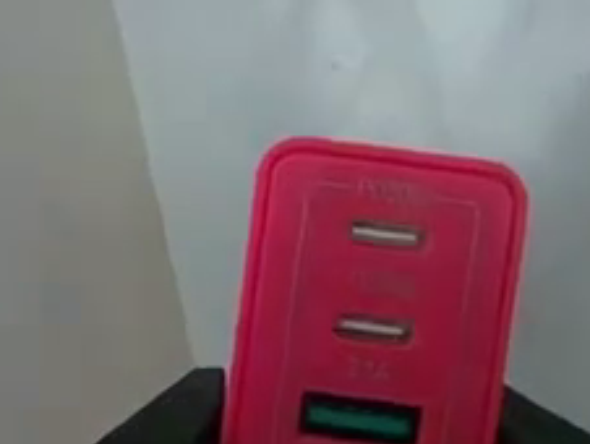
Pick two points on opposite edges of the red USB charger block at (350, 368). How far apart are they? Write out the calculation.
Actual size ≈ 2.7 cm
Edges: (233, 352), (499, 390)
Apparent size = sqrt((499 - 233)^2 + (390 - 352)^2) = 269 px
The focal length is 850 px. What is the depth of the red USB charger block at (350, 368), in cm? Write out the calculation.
Distance = focal length * actual size / apparent size = 850 * 2.7 / 269 = 8.5 cm
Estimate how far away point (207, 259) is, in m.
0.17
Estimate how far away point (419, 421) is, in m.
0.09
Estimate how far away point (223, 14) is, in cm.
16.3
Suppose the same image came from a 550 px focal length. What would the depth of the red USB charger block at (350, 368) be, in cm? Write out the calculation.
Distance = focal length * actual size / apparent size = 550 * 2.7 / 269 = 5.5 cm
